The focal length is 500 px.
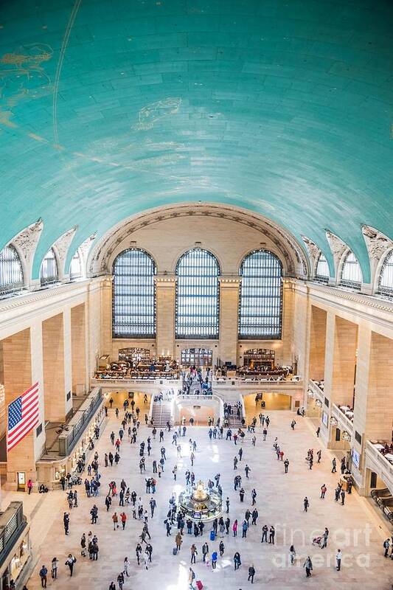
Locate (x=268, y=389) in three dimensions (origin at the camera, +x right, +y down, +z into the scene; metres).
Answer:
(5.70, 7.49, 39.59)

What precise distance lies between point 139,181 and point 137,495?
15.8 metres

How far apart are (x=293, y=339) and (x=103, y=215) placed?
69.0ft

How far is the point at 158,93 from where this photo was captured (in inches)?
512

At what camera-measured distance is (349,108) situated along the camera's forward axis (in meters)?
12.3

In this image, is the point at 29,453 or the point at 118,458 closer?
the point at 29,453

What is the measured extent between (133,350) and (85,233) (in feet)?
53.9

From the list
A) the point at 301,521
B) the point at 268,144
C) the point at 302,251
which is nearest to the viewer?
the point at 268,144

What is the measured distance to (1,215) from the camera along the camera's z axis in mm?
18172

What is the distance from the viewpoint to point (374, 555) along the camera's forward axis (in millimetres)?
20062

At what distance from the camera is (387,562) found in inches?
771

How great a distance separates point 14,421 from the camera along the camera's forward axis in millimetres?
21078

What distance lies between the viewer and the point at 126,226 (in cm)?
4231

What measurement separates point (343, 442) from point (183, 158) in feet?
69.0

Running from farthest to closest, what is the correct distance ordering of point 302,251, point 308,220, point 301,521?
1. point 302,251
2. point 308,220
3. point 301,521

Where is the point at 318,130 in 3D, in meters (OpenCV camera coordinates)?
(3.59, -4.81, 14.56)

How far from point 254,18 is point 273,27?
1.48ft

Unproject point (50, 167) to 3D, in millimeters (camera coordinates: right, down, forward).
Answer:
(-5015, -4369, 17062)

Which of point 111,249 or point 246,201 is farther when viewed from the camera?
point 111,249

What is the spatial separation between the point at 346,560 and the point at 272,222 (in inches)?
982

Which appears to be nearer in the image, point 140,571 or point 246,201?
point 140,571

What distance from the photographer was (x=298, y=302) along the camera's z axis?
41312 millimetres

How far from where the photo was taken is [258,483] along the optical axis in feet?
87.5
